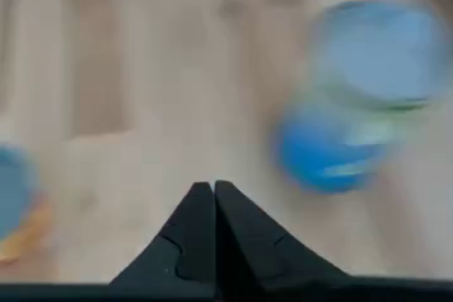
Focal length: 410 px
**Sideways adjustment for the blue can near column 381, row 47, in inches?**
Around 3.7 in right.

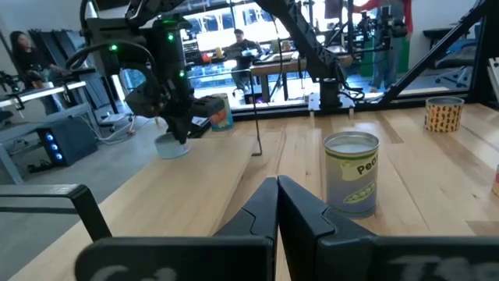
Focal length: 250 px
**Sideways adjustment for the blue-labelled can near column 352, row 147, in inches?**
Around 4.5 in right.

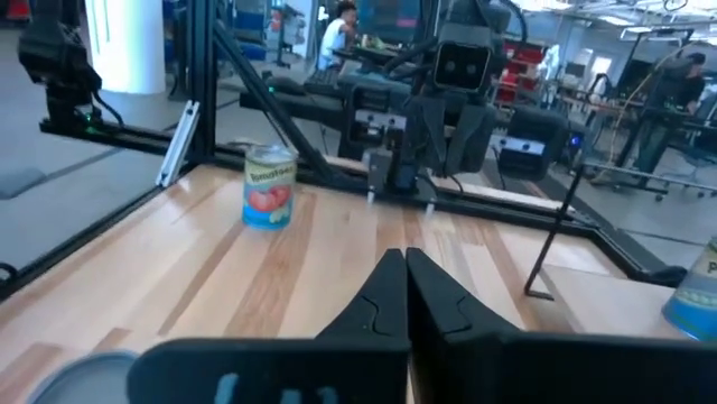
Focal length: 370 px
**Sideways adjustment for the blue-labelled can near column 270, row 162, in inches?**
Around 5.1 in left.

